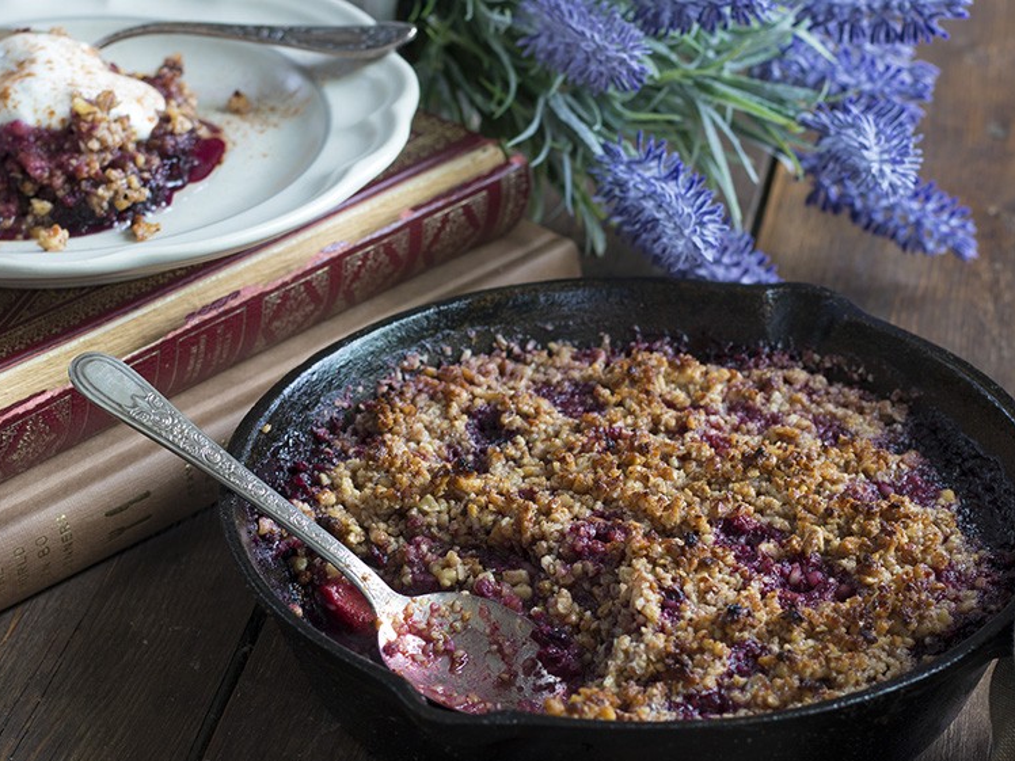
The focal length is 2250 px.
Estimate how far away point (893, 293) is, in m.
0.840
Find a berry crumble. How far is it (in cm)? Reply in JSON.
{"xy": [657, 520], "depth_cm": 64.6}
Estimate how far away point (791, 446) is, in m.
0.676
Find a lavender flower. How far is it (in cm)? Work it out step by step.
Location: (856, 72)
Edge pixels: (759, 65), (935, 82)
Size in pixels = √((935 − 759)² + (82 − 65)²) = 177 px
Physical size ≈ 6.6 cm
Depth = focal length × physical size / size in pixels = 2250 × 6.6 / 177 = 83.9 cm
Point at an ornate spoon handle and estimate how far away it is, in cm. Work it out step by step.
Location: (212, 461)
Edge pixels: (76, 358), (396, 600)
Size in pixels = √((396 − 76)² + (600 − 358)²) = 401 px
Physical size ≈ 11.5 cm
Depth = focal length × physical size / size in pixels = 2250 × 11.5 / 401 = 64.5 cm
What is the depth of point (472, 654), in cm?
62.5
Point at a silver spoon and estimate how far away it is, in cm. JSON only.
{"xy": [261, 34], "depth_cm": 79.7}
